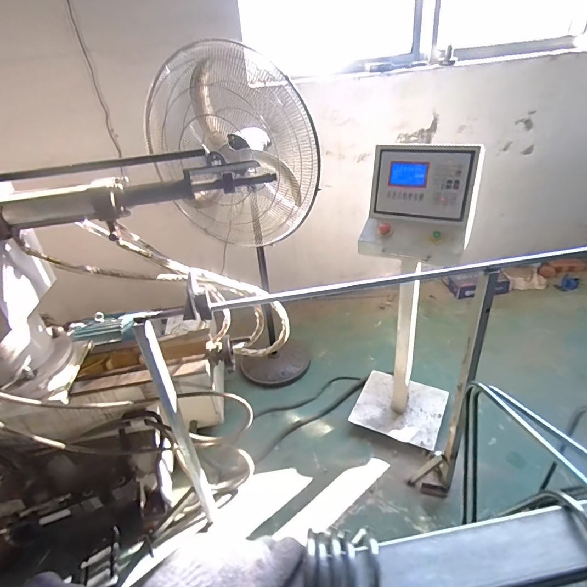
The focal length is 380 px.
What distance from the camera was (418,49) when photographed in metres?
2.248

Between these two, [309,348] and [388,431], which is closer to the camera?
[388,431]

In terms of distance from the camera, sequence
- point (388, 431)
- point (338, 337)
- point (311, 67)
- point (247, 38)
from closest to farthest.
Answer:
point (388, 431) < point (247, 38) < point (311, 67) < point (338, 337)

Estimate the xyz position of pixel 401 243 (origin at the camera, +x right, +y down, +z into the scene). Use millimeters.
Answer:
(389, -181, 1357)

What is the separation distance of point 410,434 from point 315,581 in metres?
1.532

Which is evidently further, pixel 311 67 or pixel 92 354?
pixel 311 67

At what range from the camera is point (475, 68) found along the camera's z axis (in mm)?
2236

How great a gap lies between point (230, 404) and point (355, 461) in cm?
65.4

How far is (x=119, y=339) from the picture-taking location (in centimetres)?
174.7

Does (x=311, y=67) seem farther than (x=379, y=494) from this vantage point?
Yes

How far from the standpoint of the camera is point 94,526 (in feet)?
4.750

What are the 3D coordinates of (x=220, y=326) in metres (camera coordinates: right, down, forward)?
(-0.336, 0.154, 1.740)

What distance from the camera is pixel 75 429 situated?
146.7 cm

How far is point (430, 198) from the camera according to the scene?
1327 millimetres

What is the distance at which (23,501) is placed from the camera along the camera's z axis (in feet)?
5.077

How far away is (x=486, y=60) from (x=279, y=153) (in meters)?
1.724

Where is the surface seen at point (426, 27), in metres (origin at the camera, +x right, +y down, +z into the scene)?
(0.780, -1.559, 2.206)

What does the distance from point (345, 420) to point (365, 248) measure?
0.905 meters

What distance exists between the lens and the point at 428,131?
2386mm

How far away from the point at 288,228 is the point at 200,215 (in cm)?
46.6

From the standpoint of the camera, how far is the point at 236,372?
219.3 cm

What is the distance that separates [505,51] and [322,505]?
2711 mm

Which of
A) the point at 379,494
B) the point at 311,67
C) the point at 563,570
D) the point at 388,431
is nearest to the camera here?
the point at 563,570
